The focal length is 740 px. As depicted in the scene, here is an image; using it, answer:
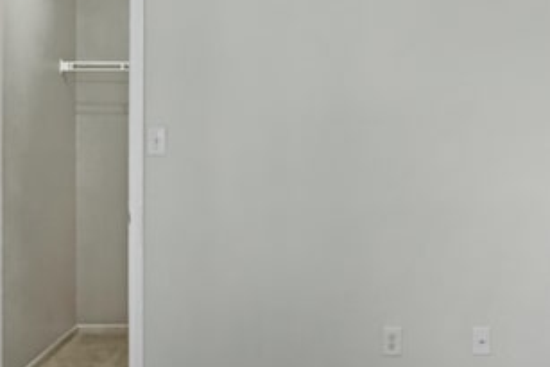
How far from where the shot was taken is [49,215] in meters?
4.56

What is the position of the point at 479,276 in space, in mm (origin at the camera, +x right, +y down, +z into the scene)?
(928, 423, 3309)

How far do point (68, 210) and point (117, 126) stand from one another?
2.04 feet

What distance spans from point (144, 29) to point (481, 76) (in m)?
1.53

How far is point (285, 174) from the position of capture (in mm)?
3351

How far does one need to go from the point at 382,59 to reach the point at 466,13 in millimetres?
436

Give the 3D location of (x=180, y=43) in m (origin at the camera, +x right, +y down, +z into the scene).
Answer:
(-0.42, -0.63, 3.34)

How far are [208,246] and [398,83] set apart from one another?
3.70ft

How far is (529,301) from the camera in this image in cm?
330

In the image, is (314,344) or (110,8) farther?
(110,8)

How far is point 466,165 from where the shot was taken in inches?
130

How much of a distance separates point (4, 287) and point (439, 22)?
253 centimetres

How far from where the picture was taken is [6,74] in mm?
3891

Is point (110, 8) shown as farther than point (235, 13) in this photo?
Yes

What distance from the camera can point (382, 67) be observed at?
3.29m

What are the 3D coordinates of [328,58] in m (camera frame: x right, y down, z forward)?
(0.24, -0.57, 3.31)

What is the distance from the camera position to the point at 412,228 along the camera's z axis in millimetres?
3324

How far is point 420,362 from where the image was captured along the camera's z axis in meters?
3.35

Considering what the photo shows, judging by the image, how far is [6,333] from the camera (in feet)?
12.9

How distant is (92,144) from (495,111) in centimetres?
281

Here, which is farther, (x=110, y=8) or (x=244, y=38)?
(x=110, y=8)
